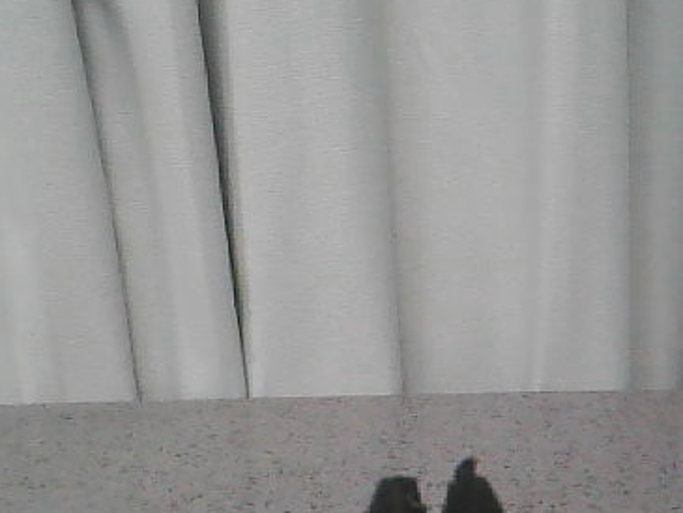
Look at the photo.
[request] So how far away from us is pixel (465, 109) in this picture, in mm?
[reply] ~596 millimetres
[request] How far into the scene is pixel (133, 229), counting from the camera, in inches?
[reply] ~24.3 inches
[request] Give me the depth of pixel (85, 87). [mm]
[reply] ~593 millimetres
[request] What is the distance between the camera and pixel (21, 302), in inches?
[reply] ~24.5 inches
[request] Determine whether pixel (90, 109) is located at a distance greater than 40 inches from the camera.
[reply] No
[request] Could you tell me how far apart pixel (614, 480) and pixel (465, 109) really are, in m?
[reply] ~0.250 metres
